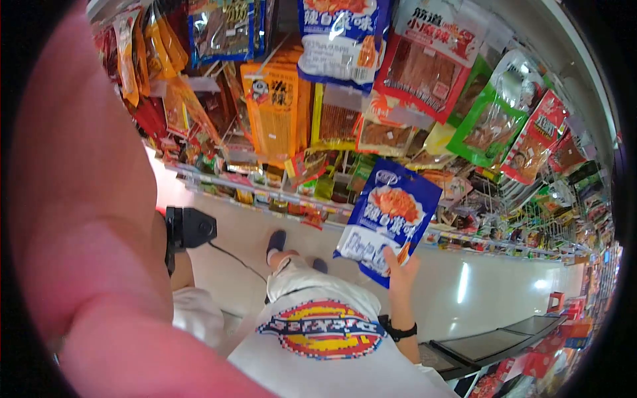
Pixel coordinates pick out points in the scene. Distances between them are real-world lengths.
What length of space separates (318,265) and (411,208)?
111.9 centimetres

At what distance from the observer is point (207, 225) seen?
0.475ft

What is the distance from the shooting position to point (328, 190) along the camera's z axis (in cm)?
101.6

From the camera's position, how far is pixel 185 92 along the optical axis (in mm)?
463

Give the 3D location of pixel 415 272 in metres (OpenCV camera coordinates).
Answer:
(0.214, 0.167, 0.386)

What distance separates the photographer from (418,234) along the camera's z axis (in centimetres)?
39.0

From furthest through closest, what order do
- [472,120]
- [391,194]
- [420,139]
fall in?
[420,139] → [391,194] → [472,120]

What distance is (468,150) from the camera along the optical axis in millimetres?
311

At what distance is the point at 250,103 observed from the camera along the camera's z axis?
0.47 meters

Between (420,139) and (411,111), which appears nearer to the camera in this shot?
(411,111)

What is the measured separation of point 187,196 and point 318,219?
1130mm

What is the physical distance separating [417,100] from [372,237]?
0.942 ft

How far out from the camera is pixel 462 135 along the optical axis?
295 millimetres

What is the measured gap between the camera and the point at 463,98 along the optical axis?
27.7 centimetres

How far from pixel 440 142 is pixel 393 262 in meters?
0.32

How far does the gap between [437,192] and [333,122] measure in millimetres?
383

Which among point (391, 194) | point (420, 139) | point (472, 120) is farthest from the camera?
point (420, 139)

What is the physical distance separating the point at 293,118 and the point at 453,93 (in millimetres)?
381

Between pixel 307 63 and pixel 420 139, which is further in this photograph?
pixel 420 139

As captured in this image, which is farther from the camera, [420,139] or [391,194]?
[420,139]

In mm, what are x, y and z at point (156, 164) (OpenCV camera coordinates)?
(-1372, -262, 1317)

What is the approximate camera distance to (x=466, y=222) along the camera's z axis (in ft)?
3.29

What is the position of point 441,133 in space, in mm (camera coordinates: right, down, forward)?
(290, -146, 396)
